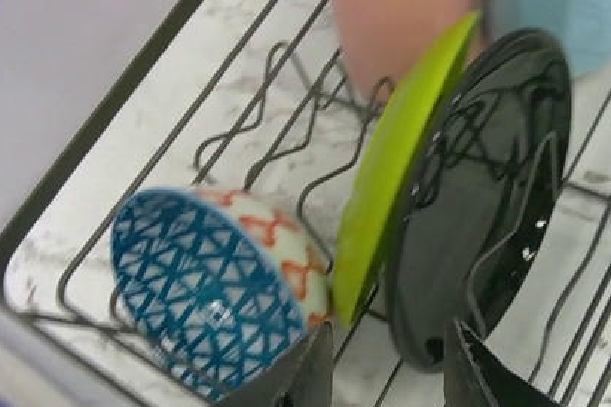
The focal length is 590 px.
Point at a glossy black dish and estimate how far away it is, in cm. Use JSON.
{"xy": [482, 186], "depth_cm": 23.1}
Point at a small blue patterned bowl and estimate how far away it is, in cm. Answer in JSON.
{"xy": [201, 290], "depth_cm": 30.9}
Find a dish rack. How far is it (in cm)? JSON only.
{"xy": [301, 112], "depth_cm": 38.2}
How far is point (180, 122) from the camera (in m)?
0.40
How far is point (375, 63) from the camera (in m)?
0.32
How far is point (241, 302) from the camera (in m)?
0.31
